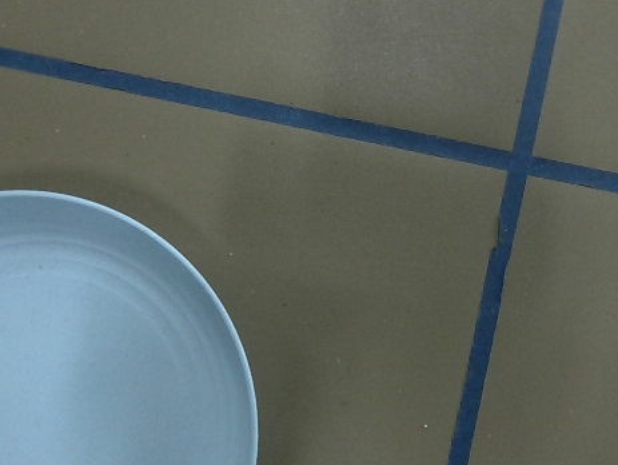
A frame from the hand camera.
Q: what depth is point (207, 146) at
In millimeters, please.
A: 325 mm
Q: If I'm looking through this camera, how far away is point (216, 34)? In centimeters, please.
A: 32.8 cm
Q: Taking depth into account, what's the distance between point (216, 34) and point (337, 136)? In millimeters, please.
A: 83 mm
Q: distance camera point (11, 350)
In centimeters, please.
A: 31.5 cm
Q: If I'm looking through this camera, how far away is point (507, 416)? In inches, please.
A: 12.2 in
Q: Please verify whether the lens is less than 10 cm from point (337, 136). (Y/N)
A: N
